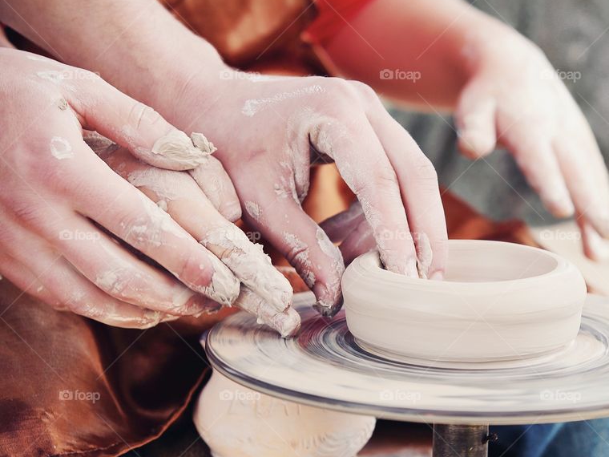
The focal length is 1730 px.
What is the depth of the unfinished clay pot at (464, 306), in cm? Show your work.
Endpoints: (343, 299), (586, 299)
Physical size ≈ 13.3 cm
Size in the image = 586 - 343 = 243 px
Depth = focal length · physical size / size in the image = 1730 · 13.3 / 243 = 94.7 cm
